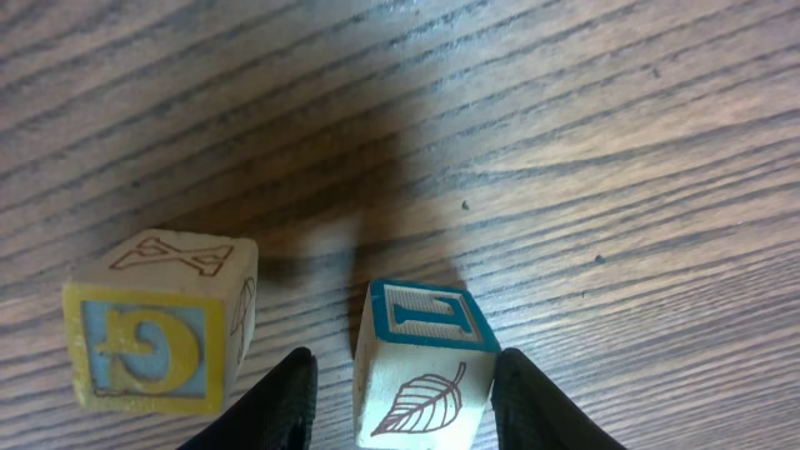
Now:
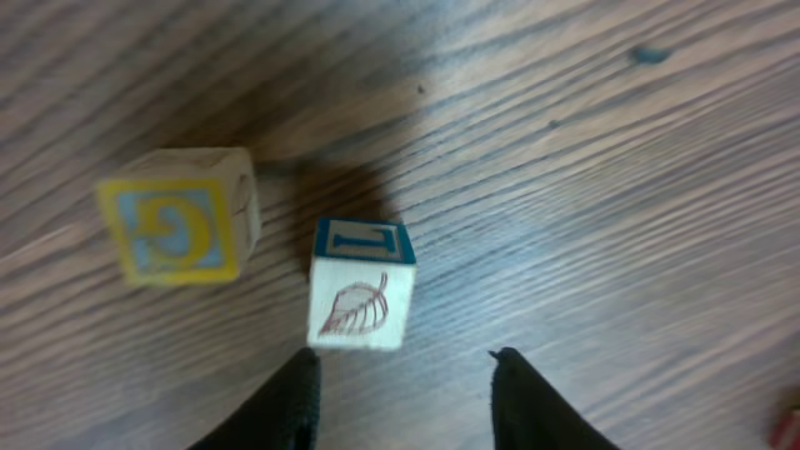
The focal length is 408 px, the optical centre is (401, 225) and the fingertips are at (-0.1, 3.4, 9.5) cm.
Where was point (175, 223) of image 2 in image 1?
[154, 341]
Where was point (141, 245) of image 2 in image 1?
[104, 361]
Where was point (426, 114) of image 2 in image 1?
[466, 232]
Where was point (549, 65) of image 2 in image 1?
[606, 200]
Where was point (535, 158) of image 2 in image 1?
[574, 291]
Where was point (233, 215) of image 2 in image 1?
[230, 335]
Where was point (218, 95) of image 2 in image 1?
[232, 179]
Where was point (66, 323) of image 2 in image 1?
out of view
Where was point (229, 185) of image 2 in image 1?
[231, 301]
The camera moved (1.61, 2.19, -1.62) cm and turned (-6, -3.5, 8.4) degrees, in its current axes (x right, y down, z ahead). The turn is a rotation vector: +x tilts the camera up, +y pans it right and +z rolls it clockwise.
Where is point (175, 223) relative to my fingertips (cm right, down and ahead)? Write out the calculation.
Same point in image 1: (154, 341)
Lens distortion: small
Corrected for the turn = (154, 341) rotated by (6, 3.5, -8.4) degrees = (208, 324)
Shift in y = 324 - 223 = 101 px
Pixels from centre = 324 - 225 = 99 px
Depth = (focal length · move down - pixels from centre · move ahead) / shift = (408 · 2.19 - 99 · (-1.62)) / 101 = (893.52 - (-160.38)) / 101 = 1053.9 / 101 = 10.4 cm
Right of the camera = (x - centre x) · depth / focal length = (175 - 401) · 10.4 / 408 = -5.8 cm
Down from the camera = (y - centre y) · depth / focal length = (223 - 225) · 10.4 / 408 = -0.1 cm
From the fingertips = (right, down, depth) - fingertips = (-5.8, -0.1, 10.4) - (-0.1, 3.4, 9.5) = (-5.7, -3.5, 0.9) cm
Would the fingertips close on that exact spot? no
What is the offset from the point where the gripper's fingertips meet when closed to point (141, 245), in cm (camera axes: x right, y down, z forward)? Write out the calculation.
Same point in image 1: (104, 361)
Lens distortion: small
Corrected for the turn = (104, 361) rotated by (6, 3.5, -8.4) degrees = (167, 348)
Shift in y = 348 - 245 = 103 px
Pixels from centre = 348 - 225 = 123 px
Depth = (focal length · move down - pixels from centre · move ahead) / shift = (408 · 2.19 - 123 · (-1.62)) / 103 = (893.52 - (-199.26)) / 103 = 1092.78 / 103 = 10.6 cm
Right of the camera = (x - centre x) · depth / focal length = (141 - 401) · 10.6 / 408 = -6.8 cm
Down from the camera = (y - centre y) · depth / focal length = (245 - 225) · 10.6 / 408 = 0.5 cm
From the fingertips = (right, down, depth) - fingertips = (-6.8, 0.5, 10.6) - (-0.1, 3.4, 9.5) = (-6.7, -2.9, 1.1) cm
Would the fingertips close on that exact spot? no
